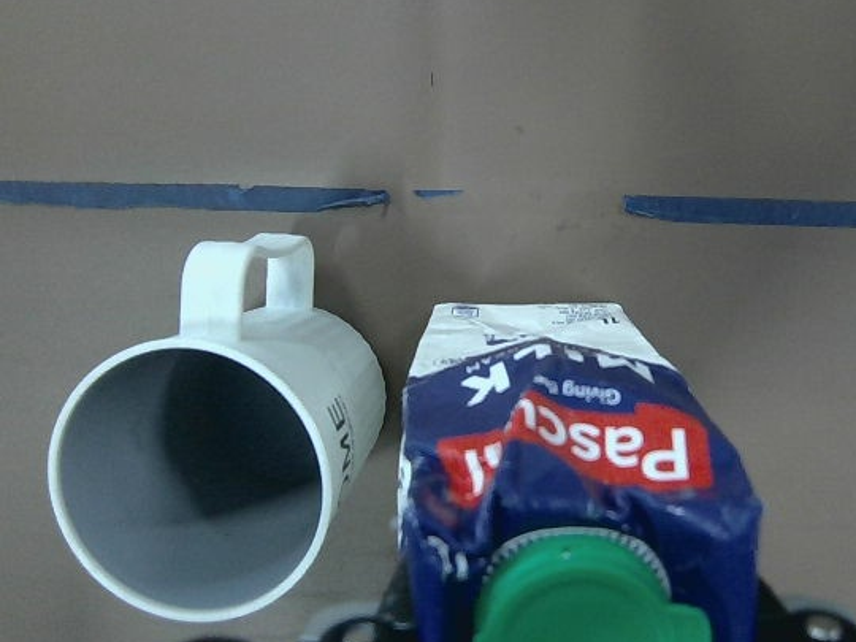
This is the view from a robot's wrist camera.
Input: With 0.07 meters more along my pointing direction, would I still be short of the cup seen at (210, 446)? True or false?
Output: true
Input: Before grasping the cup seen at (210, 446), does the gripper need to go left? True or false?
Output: true
